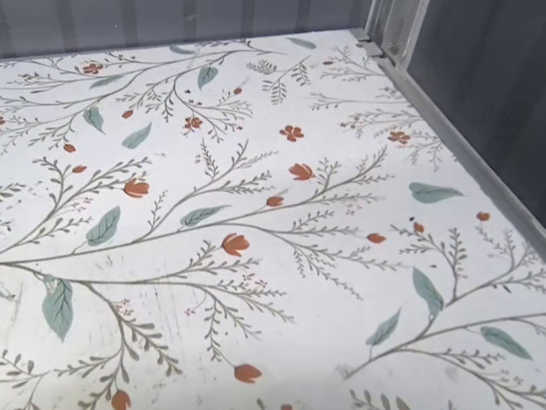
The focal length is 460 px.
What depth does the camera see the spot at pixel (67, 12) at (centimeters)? 40.7 centimeters
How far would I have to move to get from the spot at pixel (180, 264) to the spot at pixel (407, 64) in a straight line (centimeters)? 36.1 centimeters
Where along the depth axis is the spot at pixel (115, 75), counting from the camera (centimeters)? 36.7 centimeters
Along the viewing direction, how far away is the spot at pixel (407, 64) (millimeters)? 507 millimeters
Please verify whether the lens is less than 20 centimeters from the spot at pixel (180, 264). No
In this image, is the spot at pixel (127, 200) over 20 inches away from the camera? No
